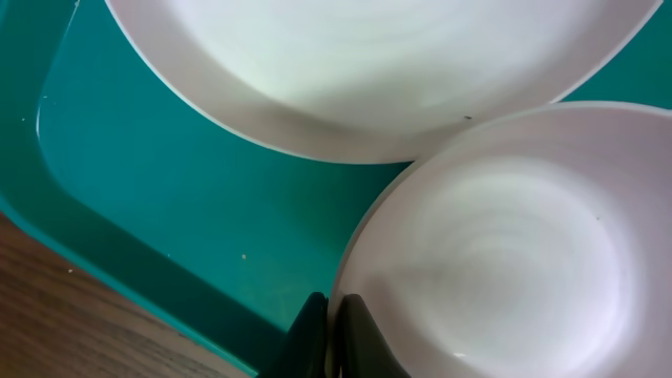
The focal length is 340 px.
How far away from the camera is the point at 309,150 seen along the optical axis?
117 mm

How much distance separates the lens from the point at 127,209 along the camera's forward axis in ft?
0.455

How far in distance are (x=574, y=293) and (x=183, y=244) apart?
145 millimetres

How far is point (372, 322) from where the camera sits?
7.5cm

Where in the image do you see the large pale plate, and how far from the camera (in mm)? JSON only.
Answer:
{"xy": [369, 63], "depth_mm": 119}

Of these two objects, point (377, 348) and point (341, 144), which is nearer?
point (377, 348)

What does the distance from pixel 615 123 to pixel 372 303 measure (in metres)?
0.086

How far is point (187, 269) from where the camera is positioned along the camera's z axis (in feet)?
0.455

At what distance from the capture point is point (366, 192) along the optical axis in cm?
12.7

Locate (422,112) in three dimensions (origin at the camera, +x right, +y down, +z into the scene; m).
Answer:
(0.031, -0.026, 0.119)

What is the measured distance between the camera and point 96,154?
13.8 cm

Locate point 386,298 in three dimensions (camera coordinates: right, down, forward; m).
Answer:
(0.018, 0.038, 0.117)

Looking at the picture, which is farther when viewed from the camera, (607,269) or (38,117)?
(38,117)

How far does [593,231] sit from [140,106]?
16.9 centimetres

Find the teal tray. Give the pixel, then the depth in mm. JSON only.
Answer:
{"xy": [156, 210], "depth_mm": 137}

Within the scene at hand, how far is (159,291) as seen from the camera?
13.0 centimetres

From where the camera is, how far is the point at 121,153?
0.137 meters

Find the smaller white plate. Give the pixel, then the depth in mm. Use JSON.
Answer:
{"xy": [494, 252], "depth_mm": 116}

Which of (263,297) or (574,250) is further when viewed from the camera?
(263,297)

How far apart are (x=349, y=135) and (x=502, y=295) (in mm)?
77
